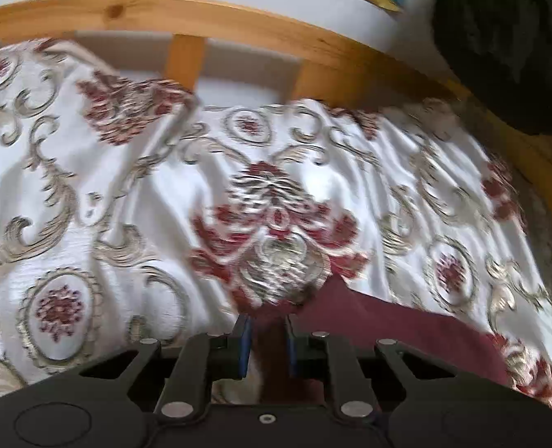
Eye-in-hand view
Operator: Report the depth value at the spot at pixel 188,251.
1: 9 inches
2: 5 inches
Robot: 1
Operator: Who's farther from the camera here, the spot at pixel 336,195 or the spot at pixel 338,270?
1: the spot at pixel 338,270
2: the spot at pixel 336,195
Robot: 2
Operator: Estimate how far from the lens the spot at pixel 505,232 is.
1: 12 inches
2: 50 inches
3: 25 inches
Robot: 1
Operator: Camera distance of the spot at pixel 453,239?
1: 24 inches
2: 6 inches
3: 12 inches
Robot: 3
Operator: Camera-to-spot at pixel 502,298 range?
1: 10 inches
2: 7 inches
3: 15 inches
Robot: 1
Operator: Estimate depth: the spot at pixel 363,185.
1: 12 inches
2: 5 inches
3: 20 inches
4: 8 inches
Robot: 1
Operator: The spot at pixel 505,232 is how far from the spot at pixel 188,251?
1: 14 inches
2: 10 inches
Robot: 1
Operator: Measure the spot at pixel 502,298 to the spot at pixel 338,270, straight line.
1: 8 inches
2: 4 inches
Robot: 1
